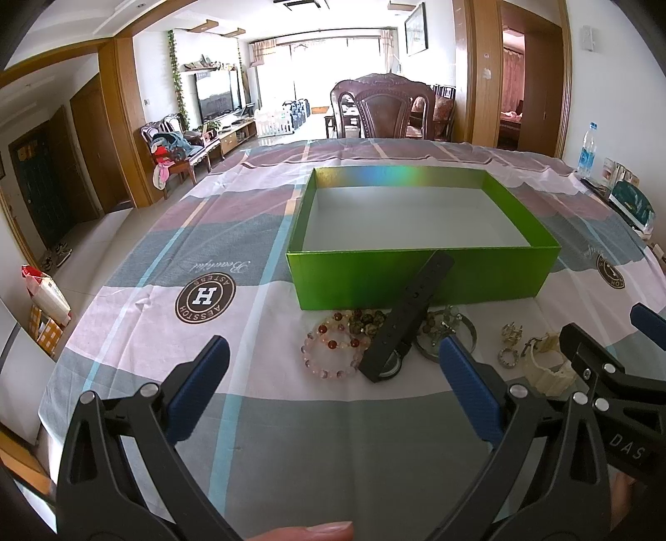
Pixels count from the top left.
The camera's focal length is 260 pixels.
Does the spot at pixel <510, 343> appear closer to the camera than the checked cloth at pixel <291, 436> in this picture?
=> no
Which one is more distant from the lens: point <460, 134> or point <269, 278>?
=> point <460, 134>
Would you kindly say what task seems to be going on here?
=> Small accessories on the table seem to be about to be sorted into the open box.
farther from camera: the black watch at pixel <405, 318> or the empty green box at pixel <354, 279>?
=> the empty green box
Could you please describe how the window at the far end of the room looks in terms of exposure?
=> The window is overexposed and looks almost entirely white.
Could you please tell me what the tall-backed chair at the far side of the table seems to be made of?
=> Dark, polished wood
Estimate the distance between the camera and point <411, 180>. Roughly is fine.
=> approximately 0.36 m
